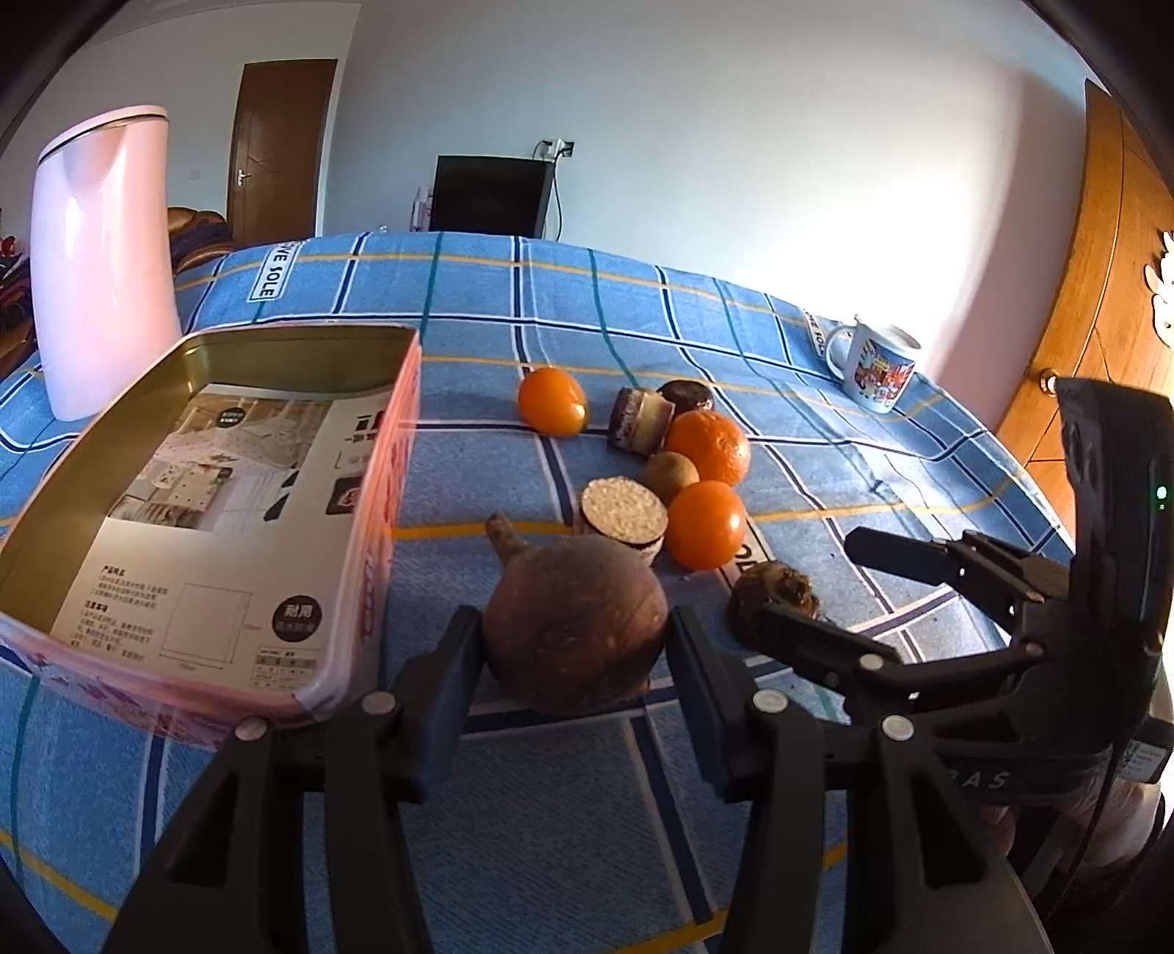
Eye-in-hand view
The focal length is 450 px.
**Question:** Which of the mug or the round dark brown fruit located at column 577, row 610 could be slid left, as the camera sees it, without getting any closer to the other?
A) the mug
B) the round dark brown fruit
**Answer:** B)

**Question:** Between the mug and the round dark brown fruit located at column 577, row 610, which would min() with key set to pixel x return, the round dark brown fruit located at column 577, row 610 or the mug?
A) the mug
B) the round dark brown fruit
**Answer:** B)

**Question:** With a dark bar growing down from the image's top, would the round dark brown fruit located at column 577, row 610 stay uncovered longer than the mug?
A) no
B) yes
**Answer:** B)

